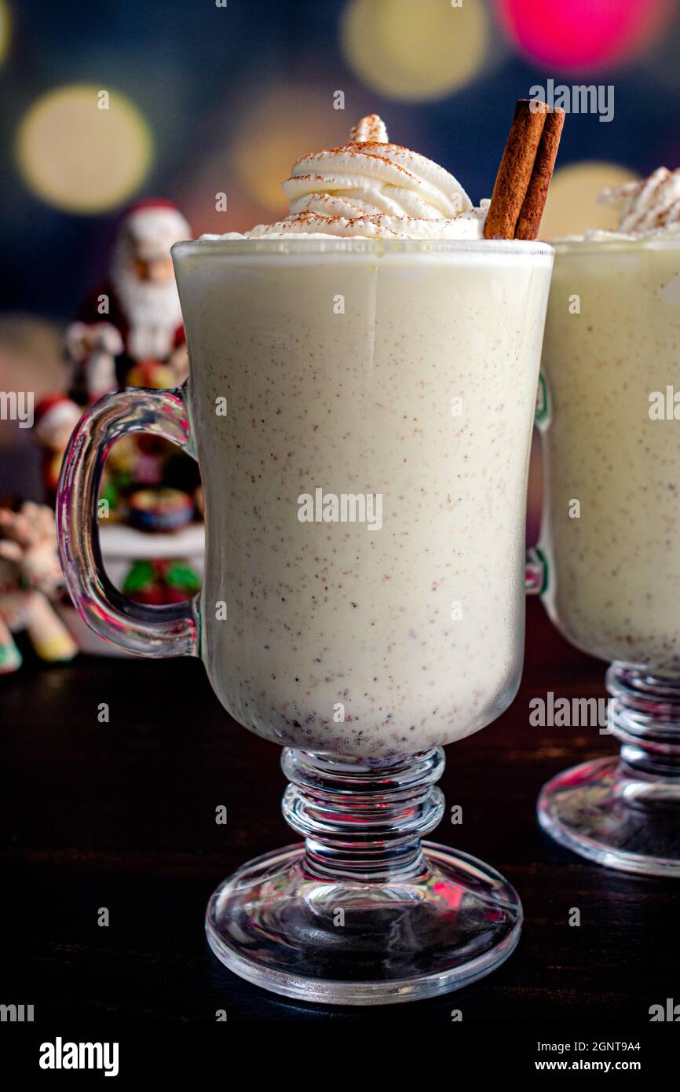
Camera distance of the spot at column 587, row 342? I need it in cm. Approximately 43.0 cm.
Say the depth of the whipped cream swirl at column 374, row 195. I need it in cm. Approximately 38.8 cm.
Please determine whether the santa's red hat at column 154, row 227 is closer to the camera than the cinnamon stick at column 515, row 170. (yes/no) No.
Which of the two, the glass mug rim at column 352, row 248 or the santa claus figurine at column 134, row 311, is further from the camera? The santa claus figurine.
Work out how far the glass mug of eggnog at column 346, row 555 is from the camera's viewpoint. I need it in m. Approximately 0.372 m.
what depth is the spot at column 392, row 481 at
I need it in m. Approximately 0.369 m.
